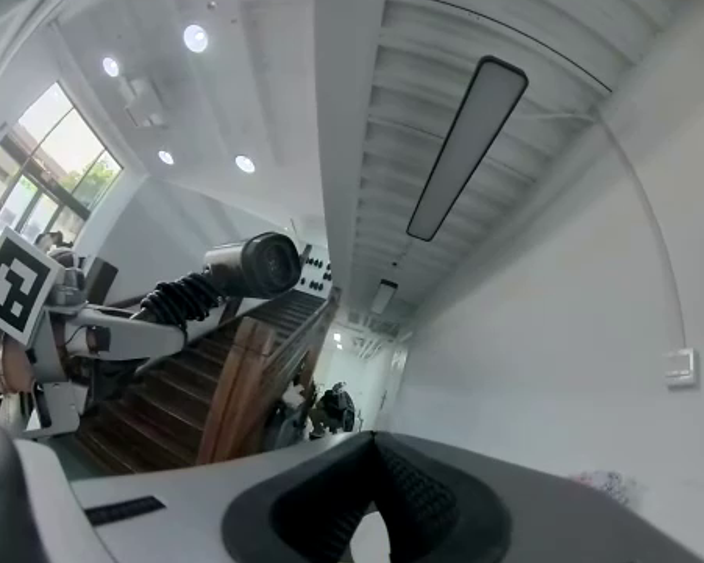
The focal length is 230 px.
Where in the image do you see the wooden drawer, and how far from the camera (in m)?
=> not in frame
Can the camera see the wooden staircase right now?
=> yes
